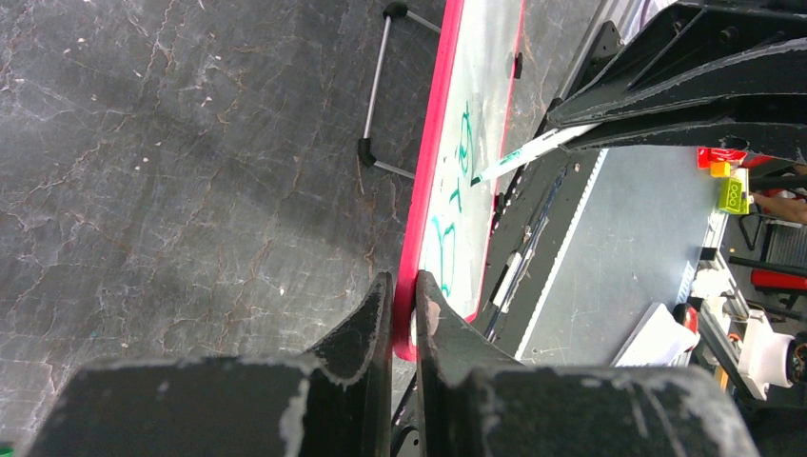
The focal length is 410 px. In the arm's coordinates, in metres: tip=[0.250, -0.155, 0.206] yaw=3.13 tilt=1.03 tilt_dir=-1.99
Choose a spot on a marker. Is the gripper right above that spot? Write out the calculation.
Marker: at (556, 137)
Spot straight below the gripper: (262, 258)
Error right in the image ≈ 0.106 m
Error up in the image ≈ 0.069 m
Image right, in the arm's axes = (cos(yaw), sin(yaw)) = (cos(3.13), sin(3.13)) = (-1.000, 0.012)
Image up, in the arm's axes = (-sin(yaw), cos(yaw)) = (-0.012, -1.000)
Move = error right · image right + error up · image up = 0.106 · (-1.000, 0.012) + 0.069 · (-0.012, -1.000) = (-0.107, -0.068) m
New position = tip + move = (0.250, -0.155) + (-0.107, -0.068) = (0.143, -0.223) m
Distance to move = √((-0.107)² + (-0.068)²) = 0.127 m
Lined up (within 0.02 m)? 0.127 ≥ 0.02, so no
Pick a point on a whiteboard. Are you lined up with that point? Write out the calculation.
Whiteboard: at (443, 166)
Spot straight below the gripper: (262, 258)
Error right in the image ≈ 0.015 m
Error up in the image ≈ 0.043 m
Image right, in the arm's axes = (cos(yaw), sin(yaw)) = (cos(3.13), sin(3.13)) = (-1.000, 0.012)
Image up, in the arm's axes = (-sin(yaw), cos(yaw)) = (-0.012, -1.000)
Move = error right · image right + error up · image up = 0.015 · (-1.000, 0.012) + 0.043 · (-0.012, -1.000) = (-0.016, -0.043) m
New position = tip + move = (0.250, -0.155) + (-0.016, -0.043) = (0.234, -0.198) m
Distance to move = √((-0.016)² + (-0.043)²) = 0.046 m
Lined up (within 0.02 m)? 0.046 ≥ 0.02, so no
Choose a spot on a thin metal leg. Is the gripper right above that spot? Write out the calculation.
Thin metal leg: at (424, 23)
Spot straight below the gripper: (262, 258)
Error right in the image ≈ 0.153 m
Error up in the image ≈ 0.227 m
Image right, in the arm's axes = (cos(yaw), sin(yaw)) = (cos(3.13), sin(3.13)) = (-1.000, 0.012)
Image up, in the arm's axes = (-sin(yaw), cos(yaw)) = (-0.012, -1.000)
Move = error right · image right + error up · image up = 0.153 · (-1.000, 0.012) + 0.227 · (-0.012, -1.000) = (-0.156, -0.225) m
New position = tip + move = (0.250, -0.155) + (-0.156, -0.225) = (0.094, -0.380) m
Distance to move = √((-0.156)² + (-0.225)²) = 0.274 m
Lined up (within 0.02 m)? 0.274 ≥ 0.02, so no
